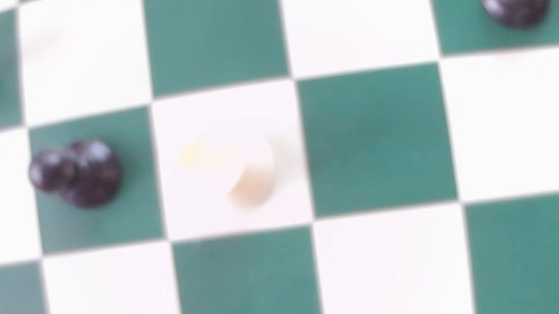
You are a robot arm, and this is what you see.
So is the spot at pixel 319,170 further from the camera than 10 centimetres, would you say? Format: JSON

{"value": true}

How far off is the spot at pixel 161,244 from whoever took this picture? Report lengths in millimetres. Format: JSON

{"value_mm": 192}

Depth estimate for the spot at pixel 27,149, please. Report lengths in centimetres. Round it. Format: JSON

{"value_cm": 20}

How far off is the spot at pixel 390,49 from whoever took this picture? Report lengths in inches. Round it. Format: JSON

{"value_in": 7}

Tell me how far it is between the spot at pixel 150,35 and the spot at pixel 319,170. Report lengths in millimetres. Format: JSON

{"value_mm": 58}

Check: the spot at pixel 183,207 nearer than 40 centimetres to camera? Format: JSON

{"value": true}

